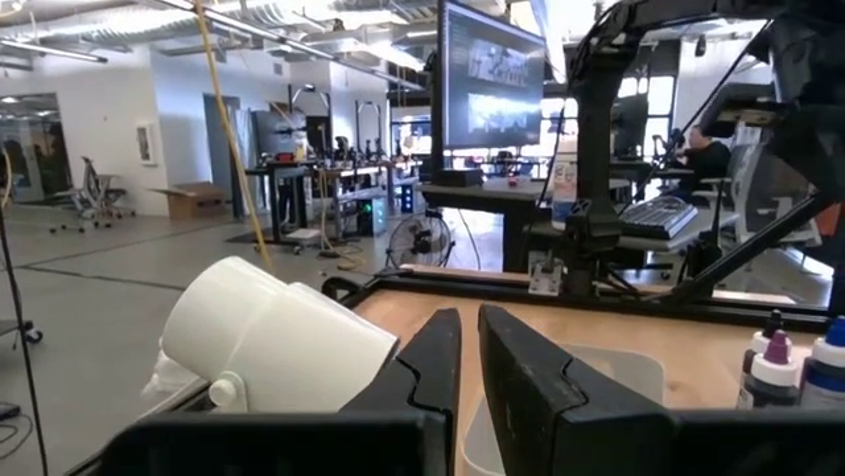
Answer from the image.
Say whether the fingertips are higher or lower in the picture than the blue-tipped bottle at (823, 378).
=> higher
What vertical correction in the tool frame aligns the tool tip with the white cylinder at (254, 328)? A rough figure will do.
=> down: 101 mm
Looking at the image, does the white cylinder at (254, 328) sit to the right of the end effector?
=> nope
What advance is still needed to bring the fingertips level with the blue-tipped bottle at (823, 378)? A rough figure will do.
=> 210 mm
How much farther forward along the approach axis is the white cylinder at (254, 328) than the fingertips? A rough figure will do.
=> 160 mm
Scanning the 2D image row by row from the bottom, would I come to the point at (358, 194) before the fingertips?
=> nope
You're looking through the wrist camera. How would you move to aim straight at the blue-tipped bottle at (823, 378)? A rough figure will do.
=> right: 333 mm / down: 181 mm
